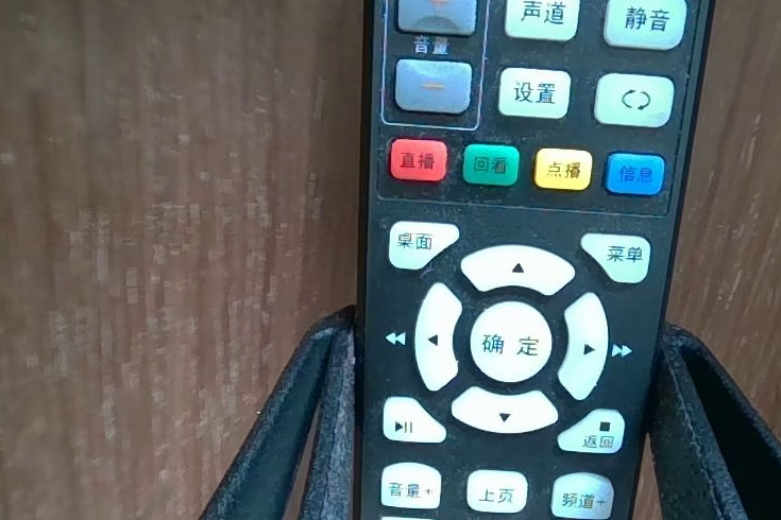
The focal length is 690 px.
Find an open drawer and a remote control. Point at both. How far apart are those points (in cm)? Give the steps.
Open drawer: pixel (30, 338), depth ~ 14.0 cm
Remote control: pixel (509, 286), depth ~ 10.3 cm
Gap across the image ~ 9.5 cm
Depth gap = 14.0 - 10.3 = 3.7 cm
Straight-line distance = sqrt(gap across the image**2 + depth gap**2) = sqrt(9.5**2 + 3.7**2) = 10.2 cm
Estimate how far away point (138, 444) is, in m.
0.151
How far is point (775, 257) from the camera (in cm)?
14.8
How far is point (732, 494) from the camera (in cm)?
8.1
